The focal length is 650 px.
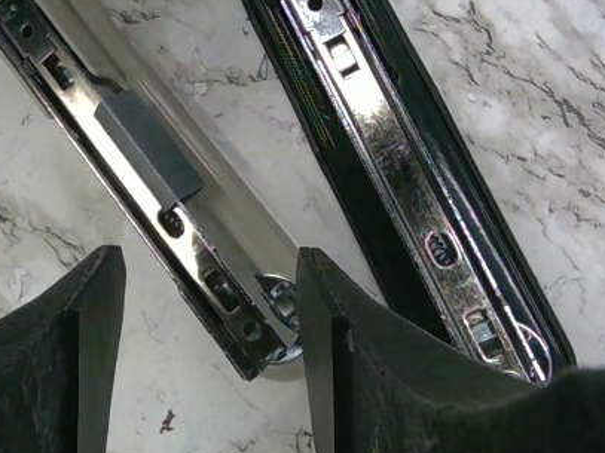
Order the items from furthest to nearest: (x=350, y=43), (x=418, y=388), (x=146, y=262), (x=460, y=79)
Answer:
1. (x=146, y=262)
2. (x=460, y=79)
3. (x=350, y=43)
4. (x=418, y=388)

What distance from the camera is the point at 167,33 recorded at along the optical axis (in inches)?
7.82

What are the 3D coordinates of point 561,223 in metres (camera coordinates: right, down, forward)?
(0.073, -0.001, 0.192)

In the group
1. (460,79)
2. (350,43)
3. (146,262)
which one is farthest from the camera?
(146,262)

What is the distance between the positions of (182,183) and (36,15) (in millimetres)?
67

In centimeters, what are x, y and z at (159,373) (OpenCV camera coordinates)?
(-4.8, 4.9, 21.7)

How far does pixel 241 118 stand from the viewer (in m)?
0.200

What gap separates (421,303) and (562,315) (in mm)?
45

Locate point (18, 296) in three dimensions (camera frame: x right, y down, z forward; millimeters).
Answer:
(-100, 25, 220)

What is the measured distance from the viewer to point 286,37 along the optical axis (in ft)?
0.557

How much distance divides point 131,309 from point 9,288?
4.6 centimetres

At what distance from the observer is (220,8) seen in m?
0.195

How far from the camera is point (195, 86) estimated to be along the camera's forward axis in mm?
200

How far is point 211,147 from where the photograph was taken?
20.1 centimetres

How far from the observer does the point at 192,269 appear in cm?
17.9

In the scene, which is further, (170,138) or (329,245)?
(329,245)

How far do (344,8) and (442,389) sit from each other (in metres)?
0.118

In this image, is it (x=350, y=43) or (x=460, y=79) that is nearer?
(x=350, y=43)

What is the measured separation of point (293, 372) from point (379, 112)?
0.090 m

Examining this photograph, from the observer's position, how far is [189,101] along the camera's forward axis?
20.1 cm

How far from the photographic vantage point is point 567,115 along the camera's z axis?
0.187m

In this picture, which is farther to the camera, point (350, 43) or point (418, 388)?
point (350, 43)

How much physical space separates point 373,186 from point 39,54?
0.103 m
